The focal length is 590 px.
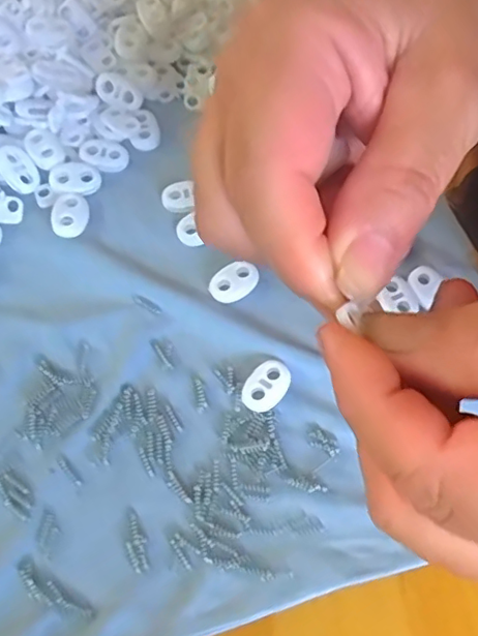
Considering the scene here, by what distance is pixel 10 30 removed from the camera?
28.7 cm

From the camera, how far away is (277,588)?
20.7cm

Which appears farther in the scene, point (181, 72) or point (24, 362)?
point (181, 72)

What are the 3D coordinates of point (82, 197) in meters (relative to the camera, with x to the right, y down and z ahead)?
(-0.070, -0.054, 0.275)

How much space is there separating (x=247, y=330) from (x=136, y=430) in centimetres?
5.9

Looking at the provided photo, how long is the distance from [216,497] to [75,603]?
5.9 centimetres

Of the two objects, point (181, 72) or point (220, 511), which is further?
point (181, 72)

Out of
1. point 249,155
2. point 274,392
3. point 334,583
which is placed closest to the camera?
point 249,155

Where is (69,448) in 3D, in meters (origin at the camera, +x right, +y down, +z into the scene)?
(-0.064, 0.050, 0.234)

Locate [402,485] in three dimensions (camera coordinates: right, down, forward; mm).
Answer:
(32, 33, 114)

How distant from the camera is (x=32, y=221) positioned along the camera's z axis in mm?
277

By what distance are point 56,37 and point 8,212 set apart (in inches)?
3.36

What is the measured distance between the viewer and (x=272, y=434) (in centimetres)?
22.9

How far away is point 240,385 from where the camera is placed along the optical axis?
23.8 cm

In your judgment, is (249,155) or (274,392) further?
(274,392)

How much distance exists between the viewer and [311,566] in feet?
0.69

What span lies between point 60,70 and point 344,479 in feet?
0.73

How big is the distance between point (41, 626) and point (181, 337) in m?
0.11

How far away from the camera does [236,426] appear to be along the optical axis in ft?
0.76

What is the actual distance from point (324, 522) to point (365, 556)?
0.02 m

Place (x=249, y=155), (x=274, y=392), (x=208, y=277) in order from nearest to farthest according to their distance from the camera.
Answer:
1. (x=249, y=155)
2. (x=274, y=392)
3. (x=208, y=277)

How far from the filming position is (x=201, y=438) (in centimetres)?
23.2

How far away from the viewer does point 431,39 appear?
0.466 feet
